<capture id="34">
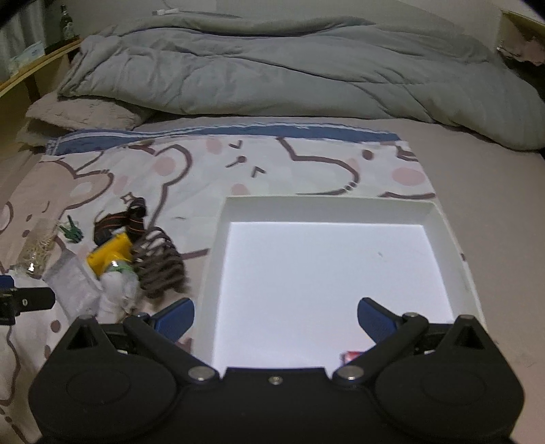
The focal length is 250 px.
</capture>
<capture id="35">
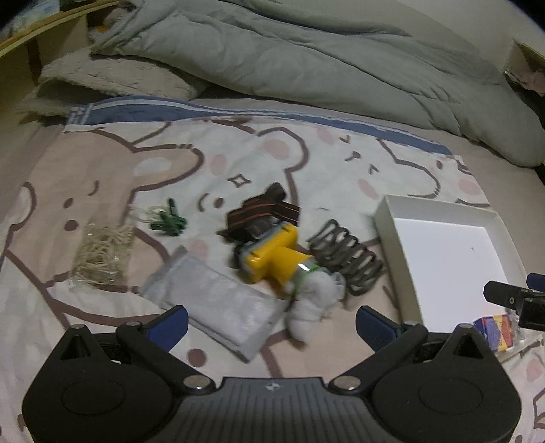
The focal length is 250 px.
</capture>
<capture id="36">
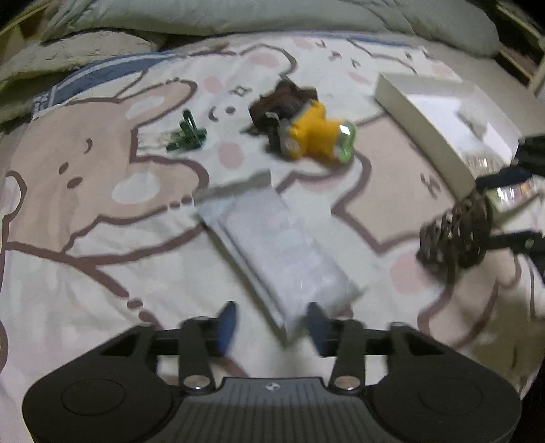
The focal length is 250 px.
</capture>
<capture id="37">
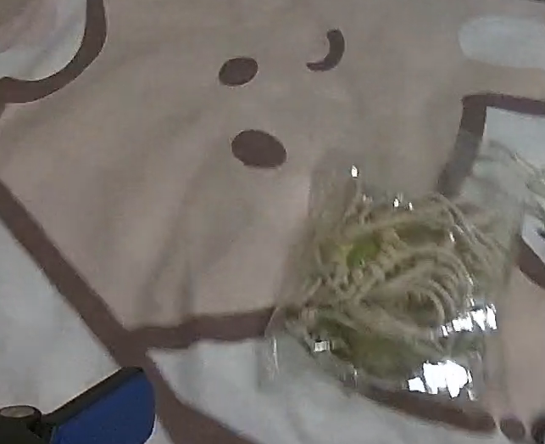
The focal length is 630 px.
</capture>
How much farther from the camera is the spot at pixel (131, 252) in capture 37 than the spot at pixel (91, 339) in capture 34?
7.0 inches

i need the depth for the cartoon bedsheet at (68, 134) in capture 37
approximately 10.7 inches

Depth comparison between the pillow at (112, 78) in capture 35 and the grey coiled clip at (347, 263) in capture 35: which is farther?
the pillow

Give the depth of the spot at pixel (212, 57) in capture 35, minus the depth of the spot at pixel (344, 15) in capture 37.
4.3 inches

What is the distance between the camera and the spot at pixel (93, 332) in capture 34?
approximately 2.5 inches

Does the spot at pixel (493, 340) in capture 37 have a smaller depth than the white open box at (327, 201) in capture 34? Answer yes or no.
yes

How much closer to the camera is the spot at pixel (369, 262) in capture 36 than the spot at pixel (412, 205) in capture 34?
4.8 inches

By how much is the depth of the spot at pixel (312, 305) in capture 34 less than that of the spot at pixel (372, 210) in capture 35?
3.9 inches

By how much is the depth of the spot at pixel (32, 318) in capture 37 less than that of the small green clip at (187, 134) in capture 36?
1.9 inches

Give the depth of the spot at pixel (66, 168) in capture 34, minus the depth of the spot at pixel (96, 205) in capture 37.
8.1 inches

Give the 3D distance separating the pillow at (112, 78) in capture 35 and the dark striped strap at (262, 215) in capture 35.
approximately 19.0 inches

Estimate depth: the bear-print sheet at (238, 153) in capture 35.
approximately 16.3 inches

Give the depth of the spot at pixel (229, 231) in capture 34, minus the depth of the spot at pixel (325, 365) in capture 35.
4.4 inches

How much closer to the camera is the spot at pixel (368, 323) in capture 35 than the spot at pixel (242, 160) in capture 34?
12.6 inches

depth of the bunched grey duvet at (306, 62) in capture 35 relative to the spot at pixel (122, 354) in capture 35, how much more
approximately 17.6 inches

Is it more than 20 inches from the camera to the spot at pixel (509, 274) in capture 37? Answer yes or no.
no

